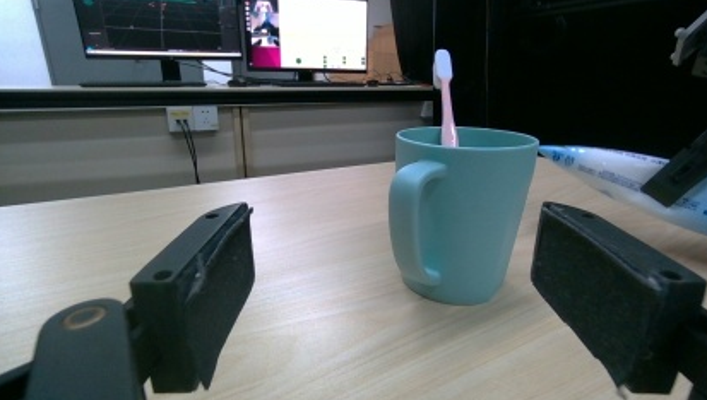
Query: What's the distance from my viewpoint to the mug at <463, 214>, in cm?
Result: ~20.4 cm
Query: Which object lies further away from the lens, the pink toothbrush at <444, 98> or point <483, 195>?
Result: the pink toothbrush at <444, 98>
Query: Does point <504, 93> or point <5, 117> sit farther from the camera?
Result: point <504, 93>
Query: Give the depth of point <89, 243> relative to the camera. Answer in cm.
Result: ~31.4 cm
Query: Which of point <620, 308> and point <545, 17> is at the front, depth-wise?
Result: point <620, 308>
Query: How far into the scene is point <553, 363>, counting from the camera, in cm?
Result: ~18.4 cm
